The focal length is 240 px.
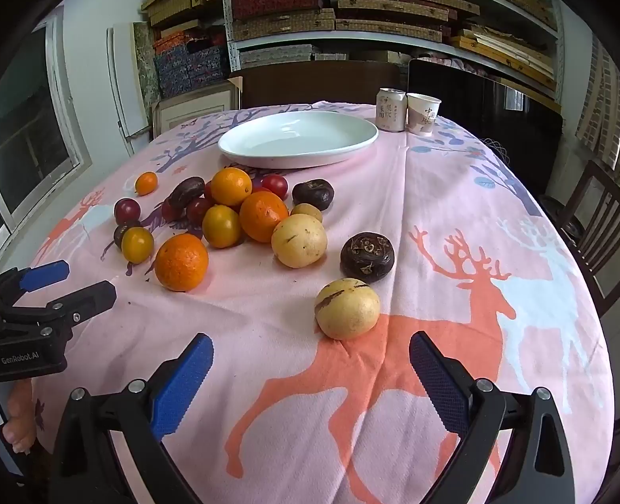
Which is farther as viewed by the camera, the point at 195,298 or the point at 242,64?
the point at 242,64

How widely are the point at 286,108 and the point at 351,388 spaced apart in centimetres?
66.7

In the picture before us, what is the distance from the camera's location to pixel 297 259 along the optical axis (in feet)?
0.592

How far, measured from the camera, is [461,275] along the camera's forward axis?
0.585 feet

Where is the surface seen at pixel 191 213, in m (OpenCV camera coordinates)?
(-0.124, -0.042, 0.234)

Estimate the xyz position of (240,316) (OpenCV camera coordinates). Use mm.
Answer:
(-48, 44, 160)

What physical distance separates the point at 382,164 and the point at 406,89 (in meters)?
1.002

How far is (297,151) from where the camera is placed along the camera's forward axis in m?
0.360

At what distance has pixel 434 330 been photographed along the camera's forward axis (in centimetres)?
14.6

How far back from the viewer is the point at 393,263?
18.0 centimetres

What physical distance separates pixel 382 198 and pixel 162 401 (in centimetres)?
26.3

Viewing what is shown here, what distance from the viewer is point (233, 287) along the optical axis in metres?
0.185

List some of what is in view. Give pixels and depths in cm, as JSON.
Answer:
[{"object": "drink can", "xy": [389, 110], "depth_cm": 41.2}, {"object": "paper cup", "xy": [423, 113], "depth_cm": 38.8}, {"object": "white plate", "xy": [297, 139], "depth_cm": 40.4}]

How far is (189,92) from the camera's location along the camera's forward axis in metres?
1.089

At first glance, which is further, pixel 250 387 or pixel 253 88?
pixel 253 88

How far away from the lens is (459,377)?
6.6cm

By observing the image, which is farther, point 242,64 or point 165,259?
point 242,64

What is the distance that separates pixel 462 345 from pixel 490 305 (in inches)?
2.01
